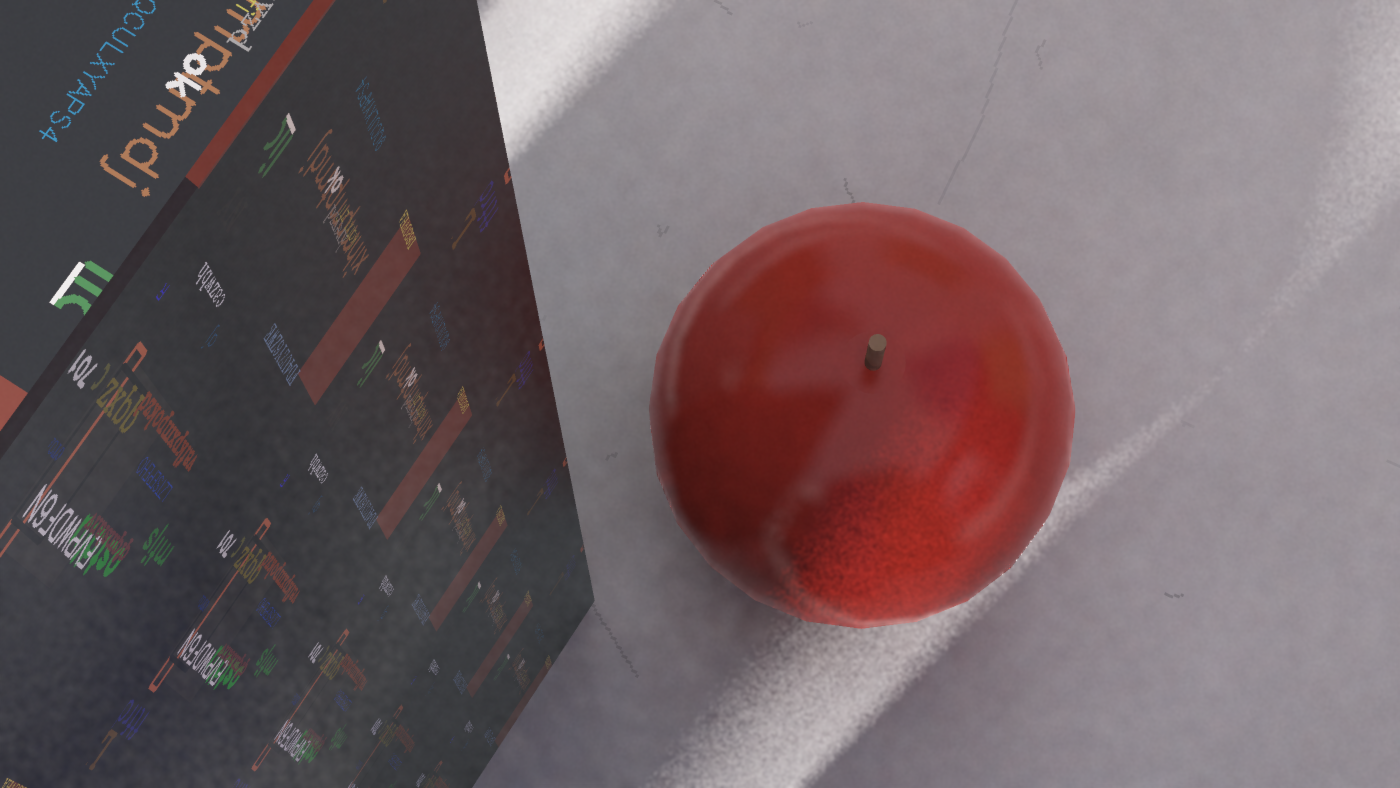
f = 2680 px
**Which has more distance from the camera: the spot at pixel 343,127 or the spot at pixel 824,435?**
spot at pixel 824,435

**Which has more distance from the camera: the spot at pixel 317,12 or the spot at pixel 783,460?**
spot at pixel 783,460

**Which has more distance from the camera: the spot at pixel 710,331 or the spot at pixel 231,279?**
spot at pixel 710,331

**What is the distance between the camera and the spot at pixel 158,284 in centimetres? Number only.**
17.4

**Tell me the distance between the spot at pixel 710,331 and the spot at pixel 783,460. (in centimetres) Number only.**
2.4

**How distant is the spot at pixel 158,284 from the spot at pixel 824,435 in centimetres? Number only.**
21.7

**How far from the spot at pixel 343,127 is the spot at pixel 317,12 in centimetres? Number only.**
1.7

